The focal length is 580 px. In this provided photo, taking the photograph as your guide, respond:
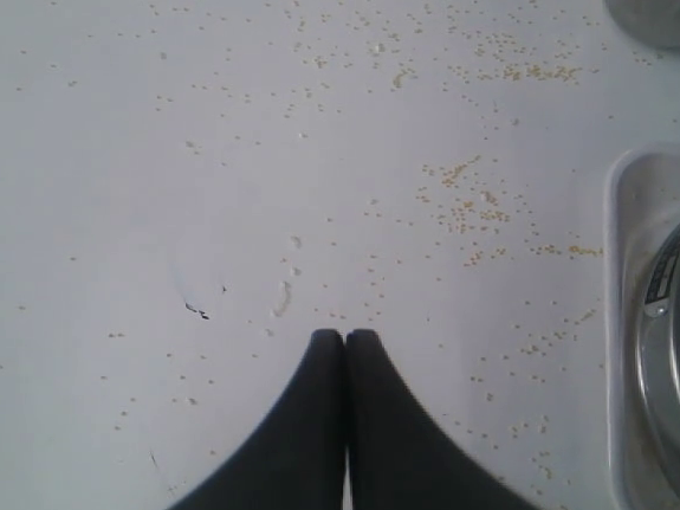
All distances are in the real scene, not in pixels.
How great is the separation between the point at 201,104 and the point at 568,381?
23.8 centimetres

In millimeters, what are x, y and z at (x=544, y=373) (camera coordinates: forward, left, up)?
(291, -100, -57)

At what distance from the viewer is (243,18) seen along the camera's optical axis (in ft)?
1.089

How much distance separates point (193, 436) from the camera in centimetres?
28.0

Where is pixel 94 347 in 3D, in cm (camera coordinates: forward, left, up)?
(28.8, 12.0, -4.5)

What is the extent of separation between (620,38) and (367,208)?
0.587 feet

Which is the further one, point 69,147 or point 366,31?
point 366,31

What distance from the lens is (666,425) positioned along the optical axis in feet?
0.882

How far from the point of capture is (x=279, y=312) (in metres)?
0.294

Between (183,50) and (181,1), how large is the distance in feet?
0.106

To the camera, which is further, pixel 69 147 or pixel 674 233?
pixel 69 147

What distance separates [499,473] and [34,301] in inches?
9.41

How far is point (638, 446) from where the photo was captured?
283mm

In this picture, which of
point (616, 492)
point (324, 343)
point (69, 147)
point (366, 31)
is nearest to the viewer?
point (324, 343)

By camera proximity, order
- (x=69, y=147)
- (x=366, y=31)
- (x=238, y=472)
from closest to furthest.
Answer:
(x=238, y=472), (x=69, y=147), (x=366, y=31)

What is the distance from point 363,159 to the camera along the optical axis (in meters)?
0.314

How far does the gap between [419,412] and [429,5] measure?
30.3 cm

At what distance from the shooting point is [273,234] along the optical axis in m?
0.303

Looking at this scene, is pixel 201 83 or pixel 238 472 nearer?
pixel 238 472

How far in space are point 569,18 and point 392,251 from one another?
0.575 feet

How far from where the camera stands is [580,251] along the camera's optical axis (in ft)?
1.000

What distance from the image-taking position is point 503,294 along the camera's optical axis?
299 millimetres

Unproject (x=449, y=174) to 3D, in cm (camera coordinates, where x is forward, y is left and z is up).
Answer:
(31.3, -5.9, 4.4)
